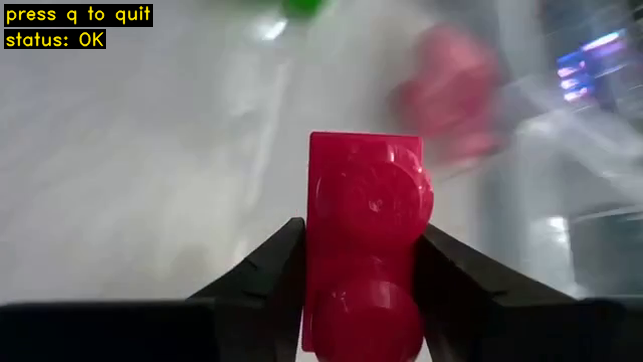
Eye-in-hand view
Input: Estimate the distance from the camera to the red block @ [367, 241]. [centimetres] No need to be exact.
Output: About 8 cm
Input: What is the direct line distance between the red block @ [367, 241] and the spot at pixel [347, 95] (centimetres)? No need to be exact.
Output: About 28 cm
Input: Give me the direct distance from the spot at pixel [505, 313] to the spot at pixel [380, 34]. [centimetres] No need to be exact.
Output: About 40 cm
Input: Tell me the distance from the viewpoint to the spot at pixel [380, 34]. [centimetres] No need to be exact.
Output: About 39 cm
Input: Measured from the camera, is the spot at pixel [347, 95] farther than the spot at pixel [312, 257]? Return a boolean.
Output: True
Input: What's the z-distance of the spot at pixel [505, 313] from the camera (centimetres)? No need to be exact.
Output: About 5 cm
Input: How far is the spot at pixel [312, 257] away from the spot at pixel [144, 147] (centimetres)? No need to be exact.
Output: About 19 cm
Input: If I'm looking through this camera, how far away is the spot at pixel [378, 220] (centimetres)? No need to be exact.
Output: About 8 cm
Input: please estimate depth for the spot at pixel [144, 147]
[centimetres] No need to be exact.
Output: About 23 cm
